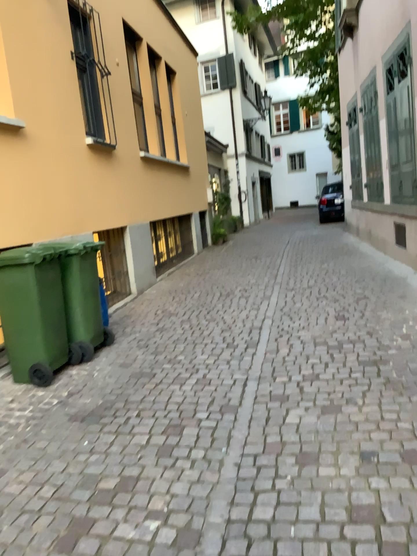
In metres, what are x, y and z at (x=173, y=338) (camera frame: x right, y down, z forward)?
(-0.33, 0.65, 4.50)

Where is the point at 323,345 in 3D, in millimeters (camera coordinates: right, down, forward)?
(974, 616, 3889)

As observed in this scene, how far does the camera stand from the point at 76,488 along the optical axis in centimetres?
225

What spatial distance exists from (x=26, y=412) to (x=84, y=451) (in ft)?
2.43

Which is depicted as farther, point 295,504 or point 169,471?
point 169,471

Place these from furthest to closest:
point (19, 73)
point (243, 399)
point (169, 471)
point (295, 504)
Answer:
point (19, 73) > point (243, 399) > point (169, 471) > point (295, 504)

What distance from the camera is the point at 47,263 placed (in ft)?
11.8

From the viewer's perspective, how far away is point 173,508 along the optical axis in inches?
81.1

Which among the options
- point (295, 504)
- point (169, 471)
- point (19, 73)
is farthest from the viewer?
point (19, 73)

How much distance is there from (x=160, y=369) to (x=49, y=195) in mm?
2097

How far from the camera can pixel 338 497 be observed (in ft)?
6.50

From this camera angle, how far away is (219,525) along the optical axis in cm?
193

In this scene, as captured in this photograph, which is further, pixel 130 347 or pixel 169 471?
pixel 130 347

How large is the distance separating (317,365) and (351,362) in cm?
25

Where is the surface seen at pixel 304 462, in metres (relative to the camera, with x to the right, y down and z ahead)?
(0.47, 0.93, 2.26)

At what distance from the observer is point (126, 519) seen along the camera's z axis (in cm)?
201

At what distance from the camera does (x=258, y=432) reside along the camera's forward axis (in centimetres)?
263

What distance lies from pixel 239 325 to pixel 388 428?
2.39 metres

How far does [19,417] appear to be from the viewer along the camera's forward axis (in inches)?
119

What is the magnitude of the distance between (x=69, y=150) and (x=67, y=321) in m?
2.06

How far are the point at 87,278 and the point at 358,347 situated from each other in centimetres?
236

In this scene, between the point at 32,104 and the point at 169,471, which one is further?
the point at 32,104

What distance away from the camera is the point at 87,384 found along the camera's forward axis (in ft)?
11.5
